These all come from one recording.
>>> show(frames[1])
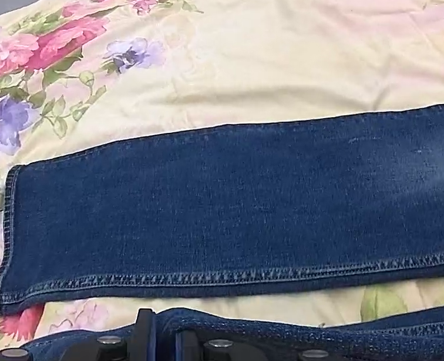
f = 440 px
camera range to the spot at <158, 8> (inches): 25
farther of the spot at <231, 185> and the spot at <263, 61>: spot at <263, 61>
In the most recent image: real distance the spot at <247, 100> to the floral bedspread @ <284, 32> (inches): 6
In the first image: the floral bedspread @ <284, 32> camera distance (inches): 22
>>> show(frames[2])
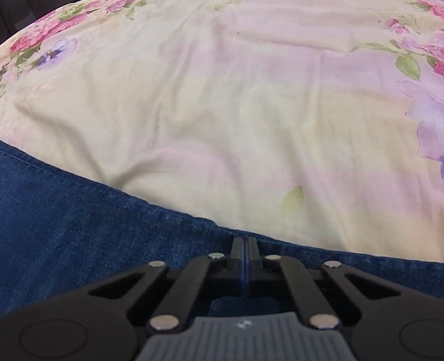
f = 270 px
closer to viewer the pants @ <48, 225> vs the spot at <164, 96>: pants @ <48, 225>
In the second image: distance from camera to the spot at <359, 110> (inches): 7
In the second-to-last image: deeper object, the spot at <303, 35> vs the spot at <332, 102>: spot at <303, 35>
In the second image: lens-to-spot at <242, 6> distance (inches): 12
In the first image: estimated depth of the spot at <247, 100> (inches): 19
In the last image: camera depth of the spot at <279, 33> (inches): 10
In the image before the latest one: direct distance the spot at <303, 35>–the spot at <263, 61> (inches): 3
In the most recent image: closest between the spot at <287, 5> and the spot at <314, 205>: spot at <314, 205>
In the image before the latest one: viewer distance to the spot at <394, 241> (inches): 13
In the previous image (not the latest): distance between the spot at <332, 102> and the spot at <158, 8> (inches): 13
